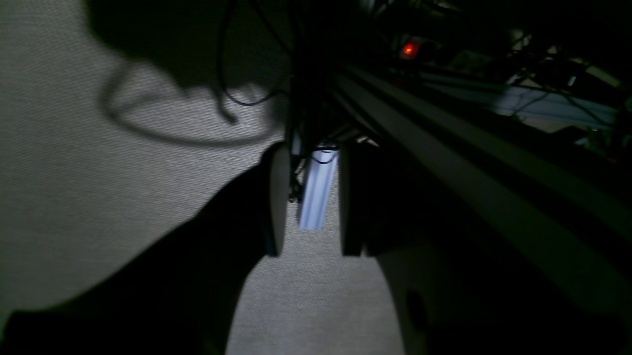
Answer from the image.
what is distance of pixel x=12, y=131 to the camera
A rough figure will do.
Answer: 56 cm
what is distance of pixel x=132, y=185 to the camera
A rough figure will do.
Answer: 66 cm
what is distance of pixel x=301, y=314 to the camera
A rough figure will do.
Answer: 97 cm
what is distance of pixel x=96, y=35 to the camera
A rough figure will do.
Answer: 50 cm
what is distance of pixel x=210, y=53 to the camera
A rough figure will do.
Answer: 53 cm
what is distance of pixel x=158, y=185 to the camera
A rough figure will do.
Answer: 66 cm
